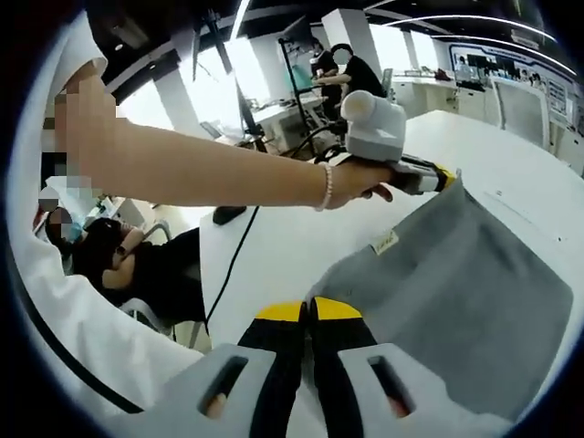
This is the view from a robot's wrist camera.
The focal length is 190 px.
[request] So how much further back is the spot at x=435, y=87 than the spot at x=401, y=187, then (cm)?
[reply] 181.6cm
[request] What's the 3D distance the spot at x=370, y=149 to the spot at x=401, y=187 (cm)?
[reply] 7.0cm
[request] Depth estimate for the spot at x=143, y=243, please. (Unit: cm)
[reply] 68.5cm
[request] Let me know the depth of the spot at x=227, y=133. (Unit: cm)
[reply] 73.8cm
[request] Which one is closer to the lens, the spot at x=370, y=149 or the spot at x=277, y=316, in this image?
[reply] the spot at x=277, y=316
[request] Depth reading at the spot at x=257, y=65 (cm)?
[reply] 345.4cm
[request] Q: distance between the spot at x=277, y=316 and the spot at x=227, y=133 (cm)?
[reply] 82.0cm
